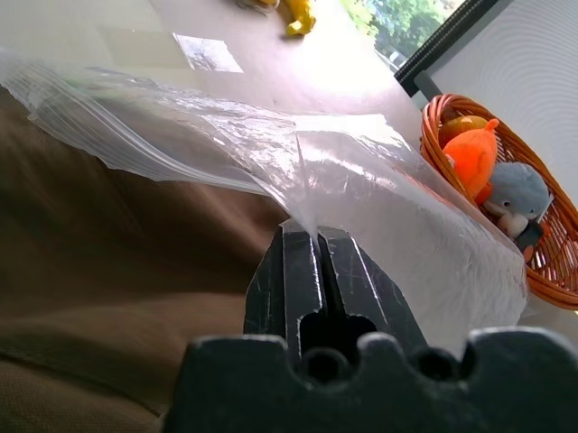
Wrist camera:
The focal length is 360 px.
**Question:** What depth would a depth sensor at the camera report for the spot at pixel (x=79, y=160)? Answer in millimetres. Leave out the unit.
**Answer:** 153

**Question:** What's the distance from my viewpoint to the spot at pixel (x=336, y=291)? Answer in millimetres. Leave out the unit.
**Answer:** 69

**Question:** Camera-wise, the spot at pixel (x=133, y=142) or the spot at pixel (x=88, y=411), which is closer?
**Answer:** spot at pixel (x=88, y=411)

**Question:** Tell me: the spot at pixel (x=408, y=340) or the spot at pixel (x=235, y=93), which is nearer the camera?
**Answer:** spot at pixel (x=408, y=340)

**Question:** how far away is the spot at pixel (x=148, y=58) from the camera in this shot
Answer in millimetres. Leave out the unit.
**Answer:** 247

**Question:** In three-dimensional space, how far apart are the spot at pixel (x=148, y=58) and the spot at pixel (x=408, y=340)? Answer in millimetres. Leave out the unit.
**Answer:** 257

